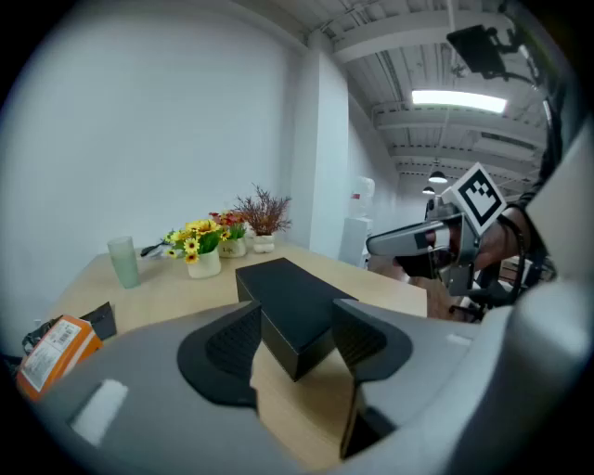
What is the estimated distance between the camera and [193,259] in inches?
12.41

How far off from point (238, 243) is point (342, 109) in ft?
5.16

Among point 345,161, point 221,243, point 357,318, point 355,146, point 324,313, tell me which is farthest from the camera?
point 355,146

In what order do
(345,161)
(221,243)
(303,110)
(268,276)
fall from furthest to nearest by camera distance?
(345,161), (303,110), (221,243), (268,276)

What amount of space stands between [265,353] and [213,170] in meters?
0.90

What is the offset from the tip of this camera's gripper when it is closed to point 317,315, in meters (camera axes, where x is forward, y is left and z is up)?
(0.062, -0.020, -0.054)

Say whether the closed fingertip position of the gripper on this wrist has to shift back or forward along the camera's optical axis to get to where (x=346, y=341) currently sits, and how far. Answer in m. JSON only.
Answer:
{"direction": "back", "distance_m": 0.037}

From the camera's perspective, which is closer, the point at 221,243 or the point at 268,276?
the point at 268,276

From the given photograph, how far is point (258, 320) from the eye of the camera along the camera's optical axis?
0.280 feet

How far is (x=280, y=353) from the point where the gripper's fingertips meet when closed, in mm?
121

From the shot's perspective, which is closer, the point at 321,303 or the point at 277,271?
the point at 321,303

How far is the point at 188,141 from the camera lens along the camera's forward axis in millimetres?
562

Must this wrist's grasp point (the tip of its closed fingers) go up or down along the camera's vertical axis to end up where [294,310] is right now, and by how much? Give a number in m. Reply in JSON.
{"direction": "down", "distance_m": 0.050}

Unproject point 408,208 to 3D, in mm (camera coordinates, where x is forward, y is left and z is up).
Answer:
(4604, -4381, 1094)

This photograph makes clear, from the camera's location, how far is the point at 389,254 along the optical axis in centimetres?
16.6

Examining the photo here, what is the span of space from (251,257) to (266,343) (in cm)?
40.4

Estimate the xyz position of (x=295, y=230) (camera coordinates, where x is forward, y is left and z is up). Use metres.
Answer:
(1.194, 0.015, 0.047)

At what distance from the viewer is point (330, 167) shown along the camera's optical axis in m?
1.11

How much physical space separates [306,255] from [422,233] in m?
0.51

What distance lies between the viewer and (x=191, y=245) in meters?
0.31

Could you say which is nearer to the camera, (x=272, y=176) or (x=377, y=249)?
(x=377, y=249)

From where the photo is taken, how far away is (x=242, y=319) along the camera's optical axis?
6.7 cm

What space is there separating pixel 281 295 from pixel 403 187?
21.040 ft

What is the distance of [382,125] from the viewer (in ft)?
7.38

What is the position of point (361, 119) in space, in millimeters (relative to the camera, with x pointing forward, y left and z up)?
(2019, -1192, 2179)

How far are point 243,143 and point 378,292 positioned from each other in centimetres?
107.5

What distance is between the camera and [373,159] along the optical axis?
2655 mm
